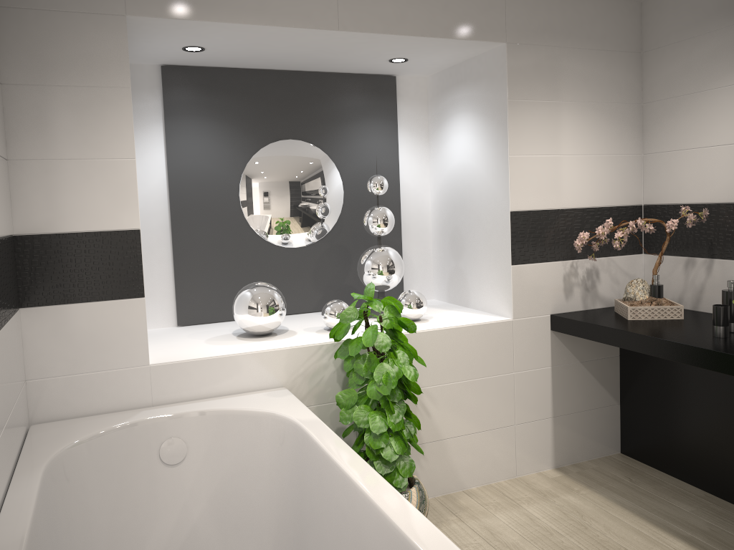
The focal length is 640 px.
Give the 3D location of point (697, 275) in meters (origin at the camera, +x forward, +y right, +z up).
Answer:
(3.29, 1.71, -0.11)

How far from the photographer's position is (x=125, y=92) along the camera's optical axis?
2.51 meters

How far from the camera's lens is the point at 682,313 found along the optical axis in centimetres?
310

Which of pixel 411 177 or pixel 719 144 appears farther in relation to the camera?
pixel 411 177

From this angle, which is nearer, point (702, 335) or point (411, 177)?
point (702, 335)

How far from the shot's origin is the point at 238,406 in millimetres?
2563

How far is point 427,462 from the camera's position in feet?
10.3

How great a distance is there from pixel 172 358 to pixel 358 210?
152 centimetres

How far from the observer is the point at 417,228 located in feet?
13.1

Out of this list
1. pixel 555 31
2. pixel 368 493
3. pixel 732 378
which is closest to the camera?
pixel 368 493

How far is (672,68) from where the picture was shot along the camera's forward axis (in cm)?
334

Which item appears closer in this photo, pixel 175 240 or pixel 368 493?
pixel 368 493

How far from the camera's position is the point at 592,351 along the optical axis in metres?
3.50

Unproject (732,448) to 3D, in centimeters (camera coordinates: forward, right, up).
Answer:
(296, 170, -91)

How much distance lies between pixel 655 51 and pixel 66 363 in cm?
327

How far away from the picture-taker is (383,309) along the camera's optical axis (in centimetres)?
284

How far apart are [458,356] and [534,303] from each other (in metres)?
0.52

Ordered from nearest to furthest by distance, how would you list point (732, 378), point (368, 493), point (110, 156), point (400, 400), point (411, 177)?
1. point (368, 493)
2. point (110, 156)
3. point (400, 400)
4. point (732, 378)
5. point (411, 177)

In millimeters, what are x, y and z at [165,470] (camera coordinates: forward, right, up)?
(2480, -788, -847)

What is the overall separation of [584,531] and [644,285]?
1.24 meters

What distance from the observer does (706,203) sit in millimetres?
3213

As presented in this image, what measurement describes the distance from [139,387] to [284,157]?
1539 millimetres

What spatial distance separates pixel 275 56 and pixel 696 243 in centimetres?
237
